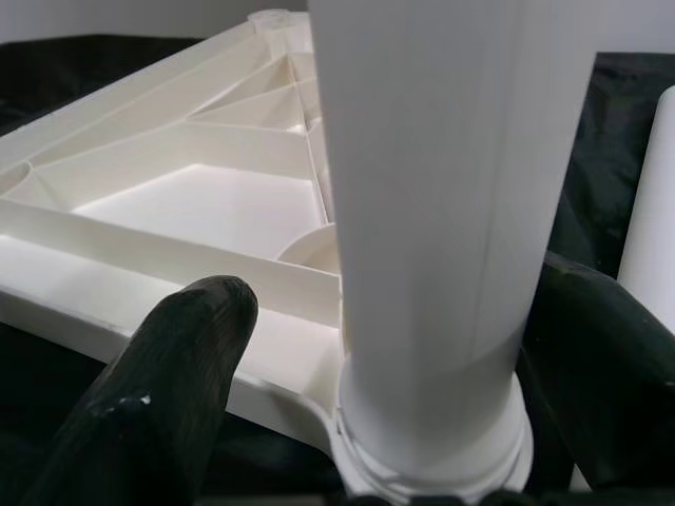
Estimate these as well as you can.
Input: Estimate the camera's range to the spot at (625, 382). Measure in centimetres.
Output: 6.1 cm
Input: How far does the camera sit from the spot at (526, 272), in centimetres?
Output: 6.3 cm
Input: Is it the case that the spot at (462, 415) is closer to the camera than the spot at (611, 202)?
Output: Yes
Input: Estimate how far from the lens the spot at (180, 242) is. Measure in centimetres.
Output: 17.5 cm
Input: Of the two, the spot at (423, 295) and the spot at (66, 249), which one is farther back?
Output: The spot at (66, 249)
Input: What's the 3D distance the spot at (423, 295) to the spot at (462, 415), in centimetres?
Output: 2.8 cm
